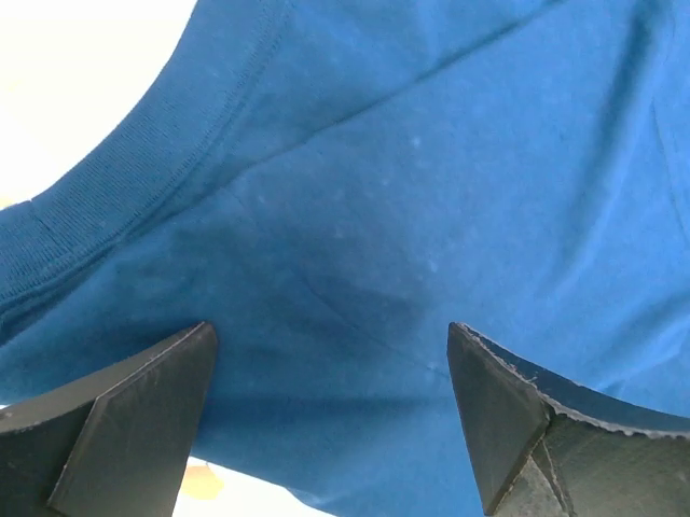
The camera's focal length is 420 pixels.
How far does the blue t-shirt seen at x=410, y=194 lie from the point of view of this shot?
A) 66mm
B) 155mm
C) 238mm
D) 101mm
B

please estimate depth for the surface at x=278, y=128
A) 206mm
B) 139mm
B

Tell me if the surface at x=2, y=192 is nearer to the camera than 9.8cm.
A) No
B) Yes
A

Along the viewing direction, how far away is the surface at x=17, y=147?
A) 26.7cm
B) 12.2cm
B

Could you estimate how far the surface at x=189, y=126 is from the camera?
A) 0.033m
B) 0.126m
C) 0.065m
B

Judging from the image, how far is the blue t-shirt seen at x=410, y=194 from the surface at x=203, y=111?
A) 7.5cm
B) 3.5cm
A

